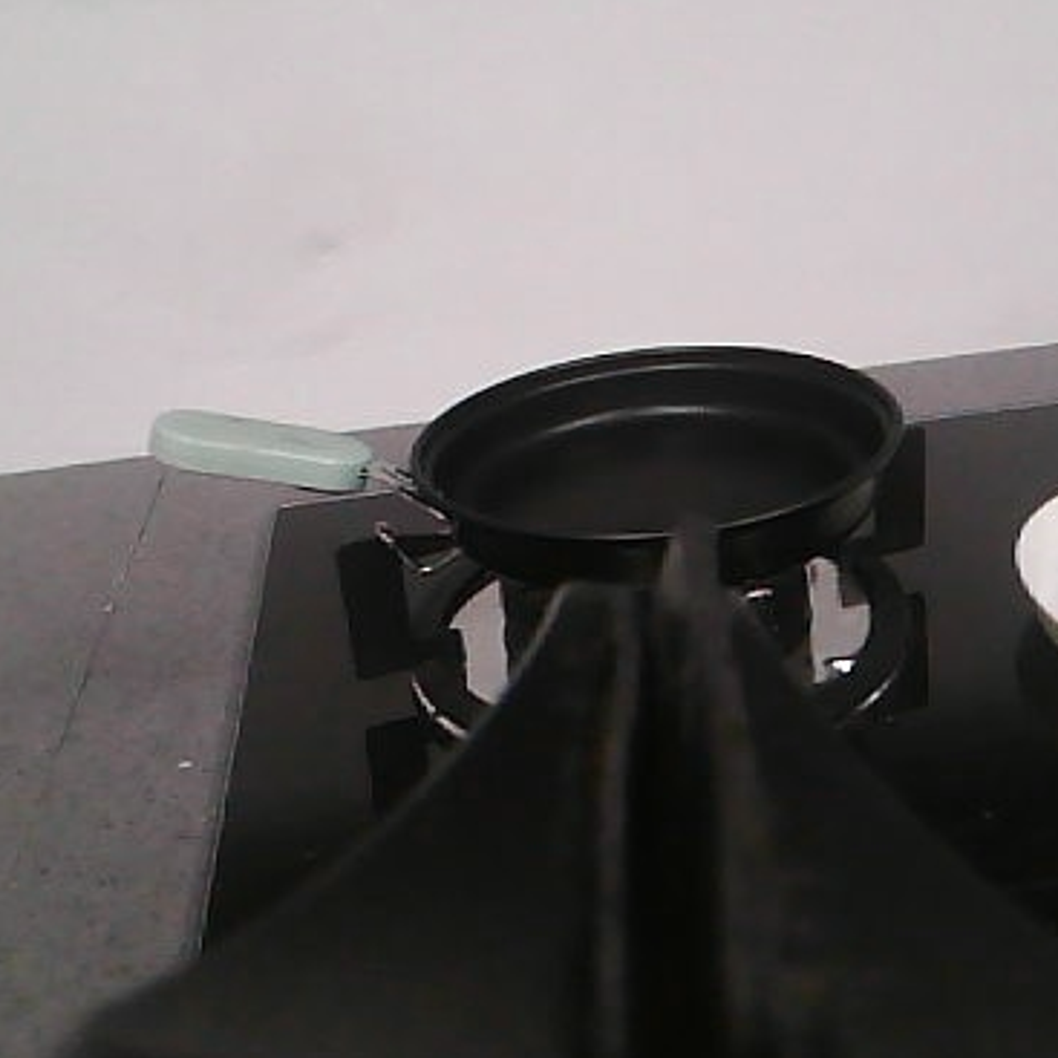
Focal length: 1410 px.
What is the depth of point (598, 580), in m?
0.42
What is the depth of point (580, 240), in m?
0.74
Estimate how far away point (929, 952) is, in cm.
6.6
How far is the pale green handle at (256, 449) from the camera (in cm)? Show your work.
True size: about 6.9 cm
Opposite edges: (150, 433), (381, 469)
Apparent size = sqrt((381 - 150)^2 + (469 - 433)^2) = 234 px
Depth = focal length * true size / apparent size = 1410 * 6.9 / 234 = 41.6 cm
